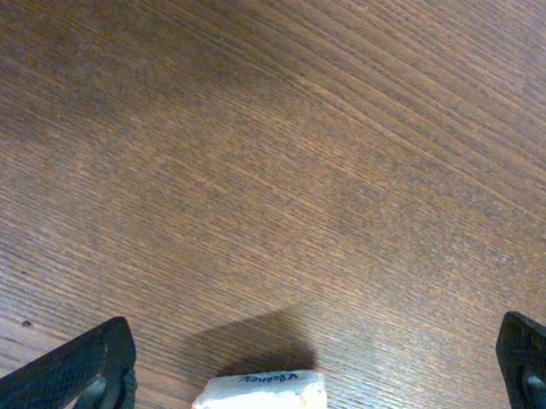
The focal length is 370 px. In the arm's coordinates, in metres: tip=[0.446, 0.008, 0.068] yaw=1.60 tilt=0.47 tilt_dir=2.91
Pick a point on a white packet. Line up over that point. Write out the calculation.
White packet: pixel (290, 390)
Going straight down, the gripper lands at: (295, 278)
Error right in the picture ≈ -0.003 m
Error up in the picture ≈ -0.041 m
Picture right, in the arm's axes = (cos(yaw), sin(yaw)) = (cos(1.60), sin(1.60)) = (-0.029, 1.000)
Picture up, in the arm's axes = (-sin(yaw), cos(yaw)) = (-1.000, -0.029)
Move = error right × picture right + error up × picture up = -0.003 × (-0.029, 1.000) + (-0.041) × (-1.000, -0.029) = (0.041, -0.002) m
New position = tip + move = (0.446, 0.008) + (0.041, -0.002) = (0.487, 0.006) m
Length of the move = √(0.041² + (-0.002)²) = 0.041 m
Lined up before moving (within 0.02 m)? 0.041 ≥ 0.02, so no
